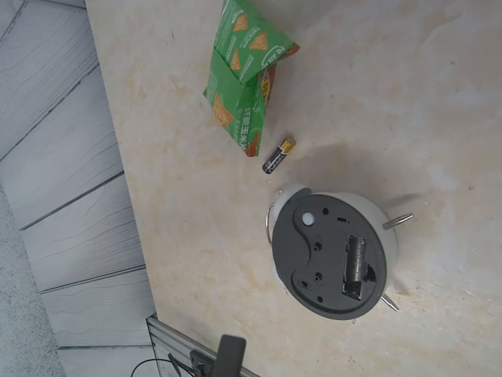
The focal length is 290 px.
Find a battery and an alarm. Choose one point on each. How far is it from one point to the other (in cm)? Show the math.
Battery: at (280, 154), depth ≈ 33.9 cm
Alarm: at (320, 258), depth ≈ 28.1 cm
Difference across the image ≈ 11.1 cm
Depth difference = 33.9 − 28.1 = 5.8 cm
Distance = √(difference across the image² + depth difference²) = √(11.1² + 5.8²) = 12.5 cm
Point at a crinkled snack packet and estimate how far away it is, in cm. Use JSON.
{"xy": [240, 75], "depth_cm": 29.2}
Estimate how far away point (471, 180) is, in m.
0.223
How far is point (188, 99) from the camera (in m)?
0.450
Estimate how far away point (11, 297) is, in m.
0.665
